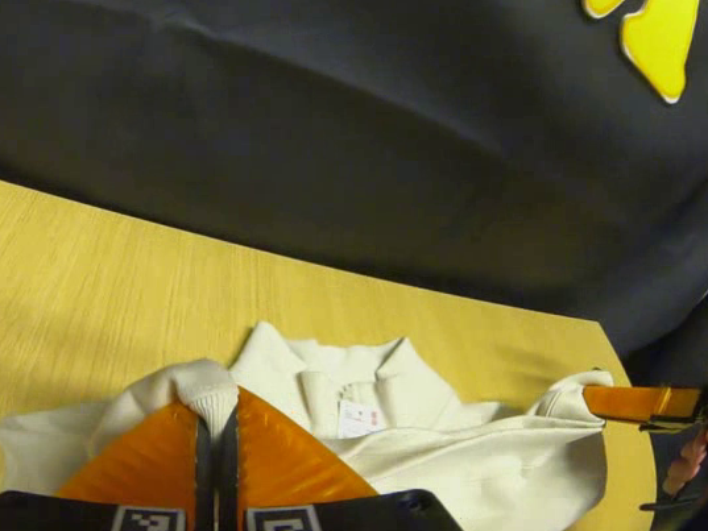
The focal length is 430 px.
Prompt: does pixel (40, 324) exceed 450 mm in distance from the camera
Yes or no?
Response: no

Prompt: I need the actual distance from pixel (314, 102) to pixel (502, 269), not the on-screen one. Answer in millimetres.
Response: 347

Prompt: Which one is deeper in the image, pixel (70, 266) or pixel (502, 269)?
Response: pixel (502, 269)

